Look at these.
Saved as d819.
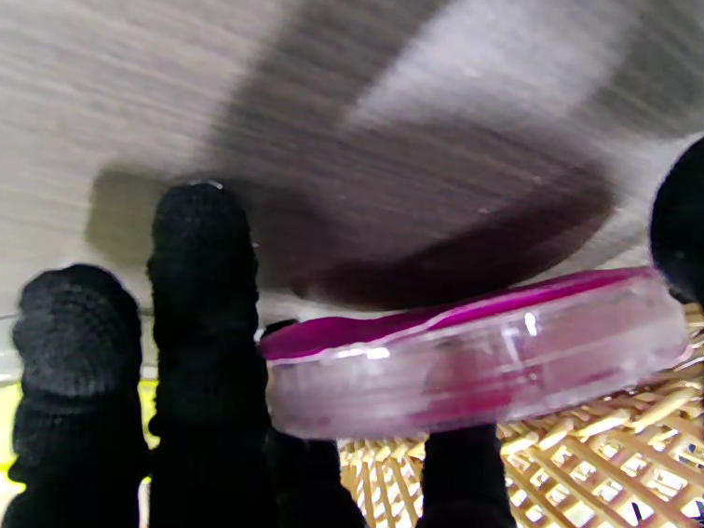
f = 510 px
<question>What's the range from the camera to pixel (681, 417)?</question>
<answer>6.6 inches</answer>
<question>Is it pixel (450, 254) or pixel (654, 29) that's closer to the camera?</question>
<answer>pixel (654, 29)</answer>
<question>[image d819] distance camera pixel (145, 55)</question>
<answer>2.4 inches</answer>
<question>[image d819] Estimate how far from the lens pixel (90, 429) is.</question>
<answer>2.9 inches</answer>
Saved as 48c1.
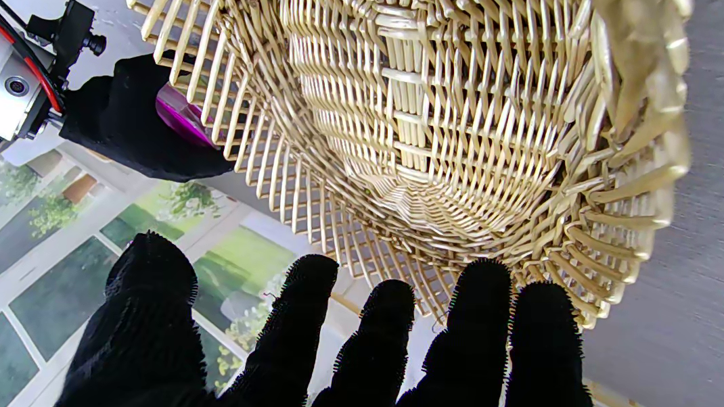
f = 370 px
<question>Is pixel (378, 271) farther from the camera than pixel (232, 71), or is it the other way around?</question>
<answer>pixel (378, 271)</answer>
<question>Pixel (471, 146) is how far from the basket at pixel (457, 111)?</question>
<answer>0.9 inches</answer>
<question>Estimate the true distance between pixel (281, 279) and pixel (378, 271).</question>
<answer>12.2 inches</answer>
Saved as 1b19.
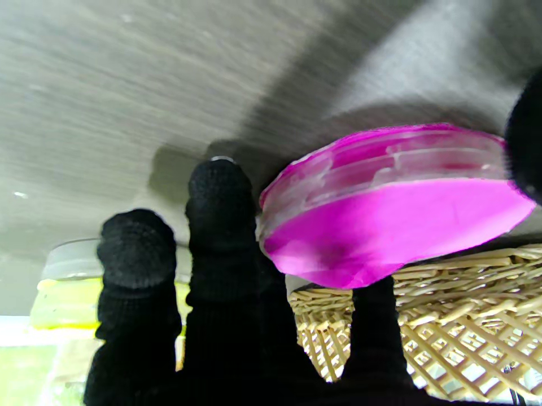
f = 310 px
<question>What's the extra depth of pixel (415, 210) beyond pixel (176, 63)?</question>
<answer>1.0 inches</answer>
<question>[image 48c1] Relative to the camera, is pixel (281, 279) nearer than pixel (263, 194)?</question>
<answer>nope</answer>
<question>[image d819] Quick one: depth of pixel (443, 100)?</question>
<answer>3.1 inches</answer>
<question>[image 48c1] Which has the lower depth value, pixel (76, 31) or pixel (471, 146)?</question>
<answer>pixel (471, 146)</answer>
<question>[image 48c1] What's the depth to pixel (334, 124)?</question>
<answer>10.0 inches</answer>
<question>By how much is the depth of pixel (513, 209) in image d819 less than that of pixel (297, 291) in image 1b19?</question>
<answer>7.1 inches</answer>
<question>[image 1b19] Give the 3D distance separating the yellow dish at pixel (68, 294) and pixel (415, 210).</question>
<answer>5.5 inches</answer>
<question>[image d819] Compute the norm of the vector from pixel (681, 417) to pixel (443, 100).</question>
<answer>5.6 inches</answer>
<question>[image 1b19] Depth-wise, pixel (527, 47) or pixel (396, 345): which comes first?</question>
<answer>pixel (527, 47)</answer>
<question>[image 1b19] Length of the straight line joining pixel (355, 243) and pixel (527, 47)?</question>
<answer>2.5 inches</answer>
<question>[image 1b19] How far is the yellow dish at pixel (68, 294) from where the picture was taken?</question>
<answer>5.2 inches</answer>
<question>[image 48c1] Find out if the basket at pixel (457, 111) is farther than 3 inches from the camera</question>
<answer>yep</answer>
